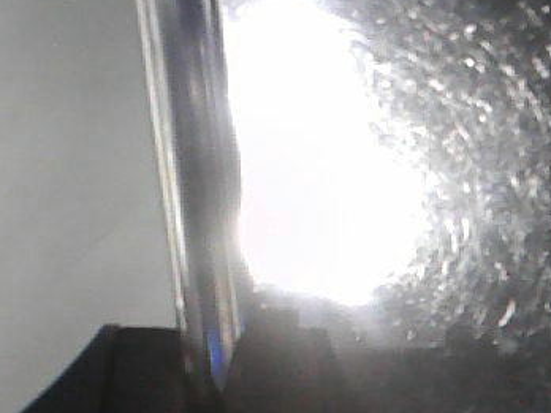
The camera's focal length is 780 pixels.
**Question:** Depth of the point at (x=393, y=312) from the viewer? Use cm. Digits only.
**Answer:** 17.5

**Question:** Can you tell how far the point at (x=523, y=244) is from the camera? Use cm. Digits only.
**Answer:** 17.7

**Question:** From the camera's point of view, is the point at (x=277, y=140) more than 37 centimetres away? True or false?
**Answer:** False

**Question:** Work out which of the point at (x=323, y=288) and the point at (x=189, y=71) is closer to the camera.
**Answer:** point at (x=189, y=71)

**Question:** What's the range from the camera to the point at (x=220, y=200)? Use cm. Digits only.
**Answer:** 15.3

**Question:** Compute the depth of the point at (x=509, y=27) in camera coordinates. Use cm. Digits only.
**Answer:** 17.2

